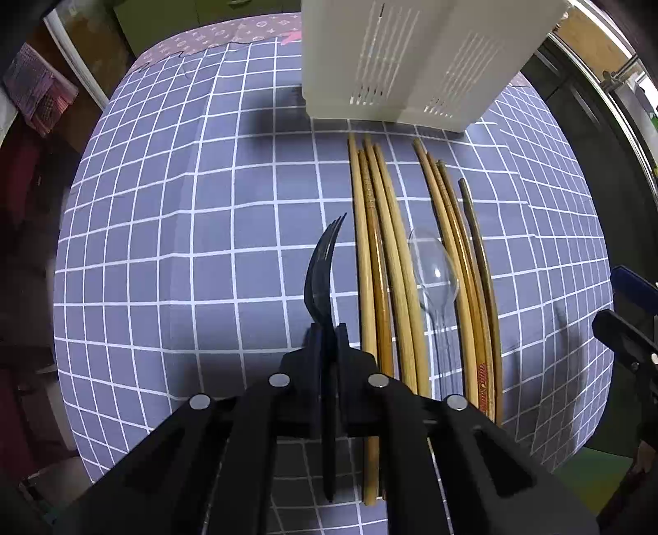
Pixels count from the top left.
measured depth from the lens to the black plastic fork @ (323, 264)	5 inches
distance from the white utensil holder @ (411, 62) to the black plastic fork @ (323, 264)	4 inches
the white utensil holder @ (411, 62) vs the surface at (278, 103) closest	the white utensil holder @ (411, 62)
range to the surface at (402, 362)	5 inches
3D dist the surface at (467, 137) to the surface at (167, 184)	9 inches
